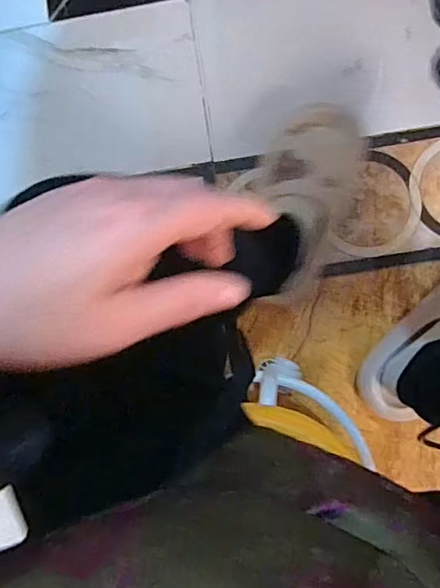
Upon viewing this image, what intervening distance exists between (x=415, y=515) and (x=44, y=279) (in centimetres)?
28.3

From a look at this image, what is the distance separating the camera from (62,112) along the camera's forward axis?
738 mm

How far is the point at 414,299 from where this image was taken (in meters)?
0.710

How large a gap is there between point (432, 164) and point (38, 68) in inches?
22.99

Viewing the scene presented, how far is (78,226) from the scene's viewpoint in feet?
0.655

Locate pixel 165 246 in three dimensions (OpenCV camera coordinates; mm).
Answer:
(-23, -20, 215)

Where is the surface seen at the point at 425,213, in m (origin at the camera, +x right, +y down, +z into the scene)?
(0.286, -0.114, 0.723)

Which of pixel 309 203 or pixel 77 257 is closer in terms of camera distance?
pixel 77 257

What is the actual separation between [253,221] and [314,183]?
0.393 meters

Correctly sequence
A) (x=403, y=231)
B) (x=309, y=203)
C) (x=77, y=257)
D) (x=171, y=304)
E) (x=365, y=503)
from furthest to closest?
(x=403, y=231) > (x=309, y=203) > (x=365, y=503) > (x=171, y=304) > (x=77, y=257)

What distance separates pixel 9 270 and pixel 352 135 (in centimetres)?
55.0

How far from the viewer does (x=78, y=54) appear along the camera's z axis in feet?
2.442

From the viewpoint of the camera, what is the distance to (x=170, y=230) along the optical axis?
21.3 centimetres

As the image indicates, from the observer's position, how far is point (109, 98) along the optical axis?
738mm

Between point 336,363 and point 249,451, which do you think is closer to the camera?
point 249,451

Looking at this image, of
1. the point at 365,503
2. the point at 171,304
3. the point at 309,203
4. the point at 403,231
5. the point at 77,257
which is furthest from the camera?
the point at 403,231

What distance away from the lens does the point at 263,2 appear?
0.714 meters

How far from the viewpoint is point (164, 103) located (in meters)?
0.734

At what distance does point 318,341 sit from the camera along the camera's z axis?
72.2cm

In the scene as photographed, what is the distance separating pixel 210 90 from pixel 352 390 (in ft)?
1.519

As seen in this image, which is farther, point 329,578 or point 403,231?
point 403,231

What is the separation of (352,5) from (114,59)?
1.167ft

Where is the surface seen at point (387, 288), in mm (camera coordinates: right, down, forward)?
(226, -10, 711)
